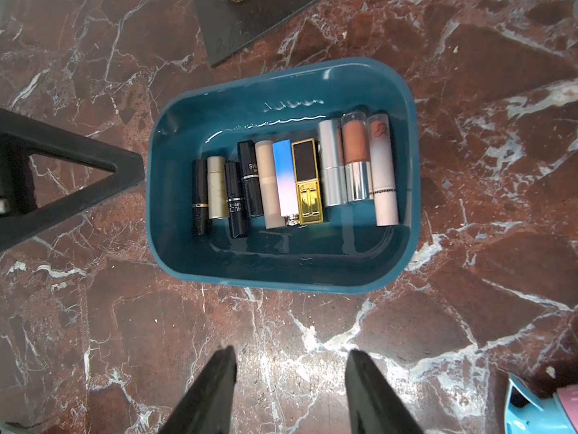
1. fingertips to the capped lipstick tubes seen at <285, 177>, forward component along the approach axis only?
19.0 centimeters from the fingertips.
